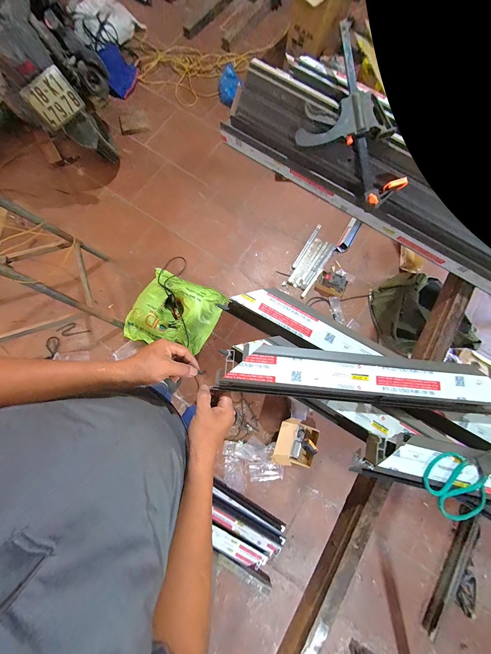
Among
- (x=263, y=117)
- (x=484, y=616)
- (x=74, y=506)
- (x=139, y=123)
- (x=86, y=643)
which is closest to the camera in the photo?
(x=86, y=643)

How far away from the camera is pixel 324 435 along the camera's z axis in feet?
4.066

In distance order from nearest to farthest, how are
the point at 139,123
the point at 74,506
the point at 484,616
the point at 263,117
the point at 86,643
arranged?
the point at 86,643 → the point at 74,506 → the point at 263,117 → the point at 484,616 → the point at 139,123

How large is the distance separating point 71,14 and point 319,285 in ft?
7.528

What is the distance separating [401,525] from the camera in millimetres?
1189

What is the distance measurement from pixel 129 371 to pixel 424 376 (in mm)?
514

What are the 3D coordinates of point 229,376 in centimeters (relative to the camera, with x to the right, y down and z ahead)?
(-2.8, 8.8, 40.8)

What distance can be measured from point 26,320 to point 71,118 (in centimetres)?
104.4

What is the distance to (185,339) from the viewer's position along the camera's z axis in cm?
125.5

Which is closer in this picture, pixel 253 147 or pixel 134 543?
pixel 134 543

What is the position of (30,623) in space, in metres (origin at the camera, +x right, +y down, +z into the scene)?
(-0.131, 0.181, 0.141)

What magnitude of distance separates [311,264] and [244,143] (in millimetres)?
967

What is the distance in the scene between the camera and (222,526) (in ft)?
3.643

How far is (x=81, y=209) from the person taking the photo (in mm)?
1402

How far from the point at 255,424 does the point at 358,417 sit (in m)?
0.902

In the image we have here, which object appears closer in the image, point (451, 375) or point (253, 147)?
point (451, 375)

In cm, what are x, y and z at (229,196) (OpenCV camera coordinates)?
(-11.1, -87.6, 156.0)

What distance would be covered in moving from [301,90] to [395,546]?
1889 mm

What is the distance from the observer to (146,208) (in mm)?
1480

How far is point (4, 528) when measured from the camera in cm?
16.4

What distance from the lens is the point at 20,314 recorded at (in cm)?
129.2

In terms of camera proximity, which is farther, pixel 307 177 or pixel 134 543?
pixel 307 177

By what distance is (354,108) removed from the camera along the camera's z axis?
48.5cm
